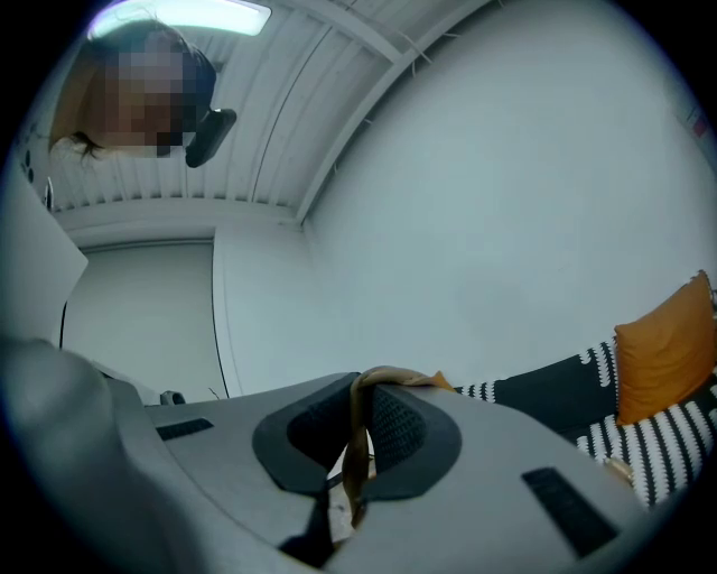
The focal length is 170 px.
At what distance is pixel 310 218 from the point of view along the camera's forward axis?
1981 mm

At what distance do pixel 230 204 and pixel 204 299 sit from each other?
106.3 centimetres

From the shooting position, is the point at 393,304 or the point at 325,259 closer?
the point at 393,304

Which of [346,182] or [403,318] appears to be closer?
[403,318]

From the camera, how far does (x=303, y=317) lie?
5.122 ft

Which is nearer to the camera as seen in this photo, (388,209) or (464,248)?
(464,248)

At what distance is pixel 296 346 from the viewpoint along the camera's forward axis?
140.6 centimetres

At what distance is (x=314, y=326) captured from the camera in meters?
1.590

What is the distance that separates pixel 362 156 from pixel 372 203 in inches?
20.70

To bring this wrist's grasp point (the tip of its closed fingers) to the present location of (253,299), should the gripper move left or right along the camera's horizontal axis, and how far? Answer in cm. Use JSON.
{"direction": "left", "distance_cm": 94.8}

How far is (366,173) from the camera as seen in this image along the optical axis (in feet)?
4.272

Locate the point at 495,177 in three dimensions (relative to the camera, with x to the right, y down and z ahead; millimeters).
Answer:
(700, -573, 650)

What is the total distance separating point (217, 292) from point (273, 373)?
0.841m

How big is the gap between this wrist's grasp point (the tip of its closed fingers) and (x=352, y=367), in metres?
1.553

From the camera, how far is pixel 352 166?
1.426 m

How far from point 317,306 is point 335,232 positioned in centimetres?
77.3

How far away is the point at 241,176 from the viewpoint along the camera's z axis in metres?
1.341

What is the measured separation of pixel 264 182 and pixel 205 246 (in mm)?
944

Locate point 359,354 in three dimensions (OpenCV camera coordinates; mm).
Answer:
(-17, 592, 1440)

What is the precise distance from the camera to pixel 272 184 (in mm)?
1591

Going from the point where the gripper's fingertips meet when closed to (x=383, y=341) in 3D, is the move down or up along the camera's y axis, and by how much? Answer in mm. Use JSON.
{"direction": "down", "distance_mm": 357}

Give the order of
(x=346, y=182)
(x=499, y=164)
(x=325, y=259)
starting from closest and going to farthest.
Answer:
(x=499, y=164)
(x=346, y=182)
(x=325, y=259)

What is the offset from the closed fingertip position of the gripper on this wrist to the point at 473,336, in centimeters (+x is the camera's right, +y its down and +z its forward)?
(61.8, 21.4, 70.1)

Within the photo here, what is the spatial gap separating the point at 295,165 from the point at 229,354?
6.196 ft

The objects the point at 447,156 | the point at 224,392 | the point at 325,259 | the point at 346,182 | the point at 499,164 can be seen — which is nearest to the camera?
the point at 499,164

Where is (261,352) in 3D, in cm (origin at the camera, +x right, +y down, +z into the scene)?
(-81.2, 52.9, 122.4)

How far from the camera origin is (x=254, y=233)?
1.629 meters
